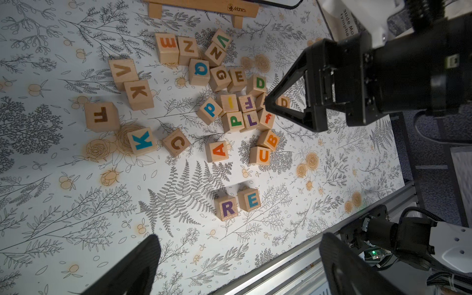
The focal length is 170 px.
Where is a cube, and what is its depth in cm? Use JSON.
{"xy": [176, 142], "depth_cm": 24.4}
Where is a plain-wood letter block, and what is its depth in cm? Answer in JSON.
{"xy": [102, 118], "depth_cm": 21.1}
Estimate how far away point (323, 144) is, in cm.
41.8
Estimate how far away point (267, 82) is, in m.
0.366
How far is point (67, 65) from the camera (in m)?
0.226
